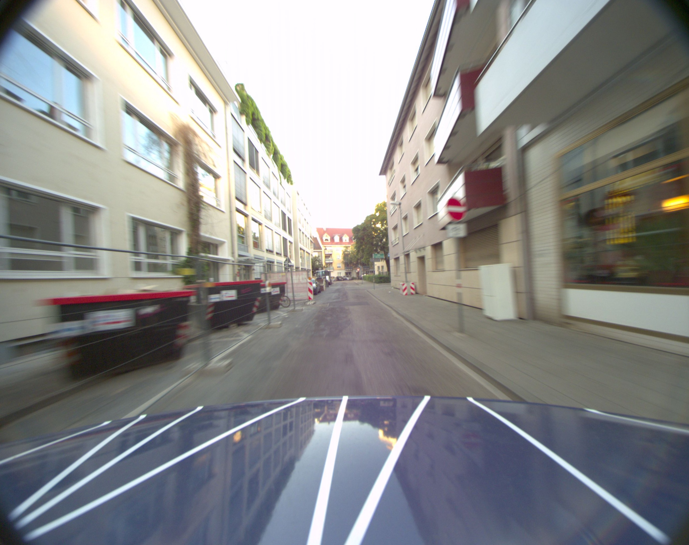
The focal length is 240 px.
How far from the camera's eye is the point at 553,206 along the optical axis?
525cm

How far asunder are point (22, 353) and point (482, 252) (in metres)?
12.6

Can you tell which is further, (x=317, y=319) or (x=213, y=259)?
(x=213, y=259)

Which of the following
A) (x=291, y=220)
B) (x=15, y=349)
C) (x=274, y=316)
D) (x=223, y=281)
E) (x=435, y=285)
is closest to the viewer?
(x=15, y=349)

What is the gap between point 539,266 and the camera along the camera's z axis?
19.0ft

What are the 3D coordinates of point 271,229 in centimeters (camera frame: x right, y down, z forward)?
(-736, -449, 2390)

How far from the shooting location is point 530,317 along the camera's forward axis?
19.5 ft

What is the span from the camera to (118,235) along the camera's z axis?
25.3 feet

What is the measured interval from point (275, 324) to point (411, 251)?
10.8 m

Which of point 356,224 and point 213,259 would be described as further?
point 356,224

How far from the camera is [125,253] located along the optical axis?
7911 mm

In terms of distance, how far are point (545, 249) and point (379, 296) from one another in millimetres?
12172

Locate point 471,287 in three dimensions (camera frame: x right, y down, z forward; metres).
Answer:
(4.48, 0.44, 8.64)

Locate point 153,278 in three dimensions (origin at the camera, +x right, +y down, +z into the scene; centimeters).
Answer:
(-734, 12, 923)

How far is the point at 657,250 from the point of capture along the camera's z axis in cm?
367

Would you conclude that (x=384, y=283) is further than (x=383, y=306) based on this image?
Yes

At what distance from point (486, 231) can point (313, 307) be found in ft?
29.1

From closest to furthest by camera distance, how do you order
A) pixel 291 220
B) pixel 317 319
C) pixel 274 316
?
1. pixel 317 319
2. pixel 274 316
3. pixel 291 220

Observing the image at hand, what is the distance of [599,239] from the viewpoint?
4725 millimetres

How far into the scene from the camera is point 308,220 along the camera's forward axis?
49.6 metres

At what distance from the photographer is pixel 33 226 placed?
736 centimetres

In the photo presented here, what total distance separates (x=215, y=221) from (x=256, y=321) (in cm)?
716

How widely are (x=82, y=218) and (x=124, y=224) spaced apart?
950 millimetres
